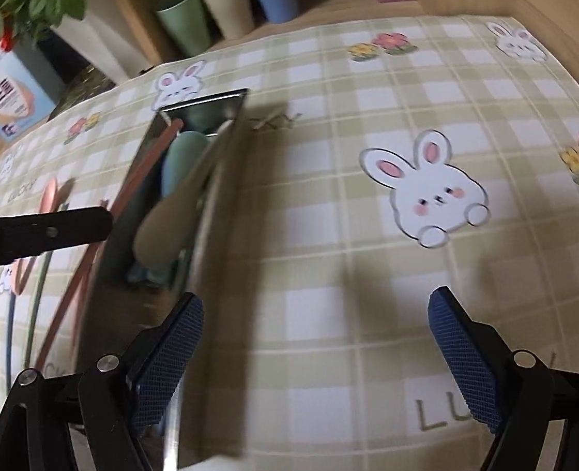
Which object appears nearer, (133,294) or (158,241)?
(158,241)

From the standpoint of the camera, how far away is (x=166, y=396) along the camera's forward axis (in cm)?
8.4

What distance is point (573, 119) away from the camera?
0.199 m

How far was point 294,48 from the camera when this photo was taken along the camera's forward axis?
0.339 meters

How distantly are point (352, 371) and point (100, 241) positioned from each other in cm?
15.7

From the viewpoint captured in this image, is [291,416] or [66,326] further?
[66,326]

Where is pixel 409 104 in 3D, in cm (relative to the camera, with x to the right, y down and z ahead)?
(10.5, -11.5, 25.1)

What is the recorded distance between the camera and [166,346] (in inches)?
3.46

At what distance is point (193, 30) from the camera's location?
15.70 inches

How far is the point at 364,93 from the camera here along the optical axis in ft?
0.885

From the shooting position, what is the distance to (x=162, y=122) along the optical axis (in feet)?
0.884

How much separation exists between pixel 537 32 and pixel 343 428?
48.6 centimetres

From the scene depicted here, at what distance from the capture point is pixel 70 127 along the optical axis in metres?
0.414

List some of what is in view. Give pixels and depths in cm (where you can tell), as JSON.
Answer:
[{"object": "carton", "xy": [9, 92]}, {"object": "tray", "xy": [215, 201], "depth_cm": 20.0}]

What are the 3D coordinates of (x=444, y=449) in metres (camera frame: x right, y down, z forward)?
(0.082, 0.121, 0.132)

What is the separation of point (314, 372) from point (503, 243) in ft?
0.478

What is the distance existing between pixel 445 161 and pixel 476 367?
0.182m

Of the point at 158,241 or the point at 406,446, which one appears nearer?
the point at 406,446
